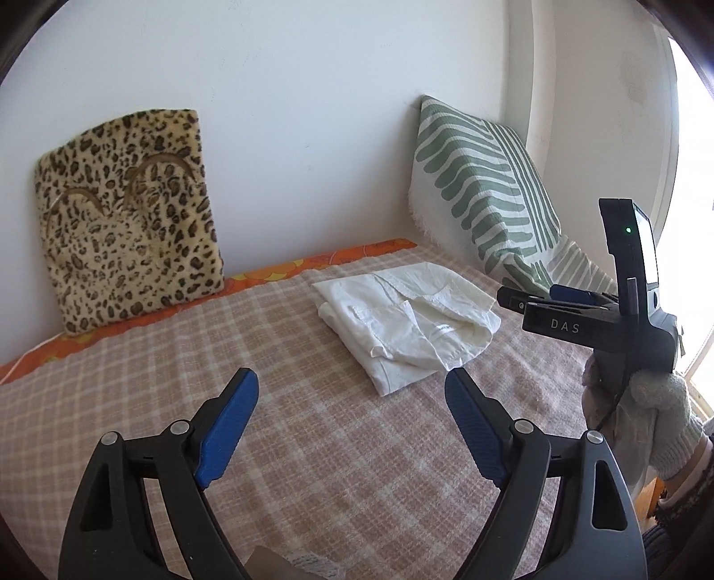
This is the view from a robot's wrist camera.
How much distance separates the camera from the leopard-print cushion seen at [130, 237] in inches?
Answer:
13.9
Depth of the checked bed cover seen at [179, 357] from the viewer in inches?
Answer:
12.0
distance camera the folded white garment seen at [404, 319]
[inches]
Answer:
13.2
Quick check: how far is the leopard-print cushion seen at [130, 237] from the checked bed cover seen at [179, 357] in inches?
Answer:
9.7
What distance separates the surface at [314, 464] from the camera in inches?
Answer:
8.0
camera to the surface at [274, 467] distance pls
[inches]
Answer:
7.7
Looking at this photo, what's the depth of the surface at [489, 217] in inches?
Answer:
23.0
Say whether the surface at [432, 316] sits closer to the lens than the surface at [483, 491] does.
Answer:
no
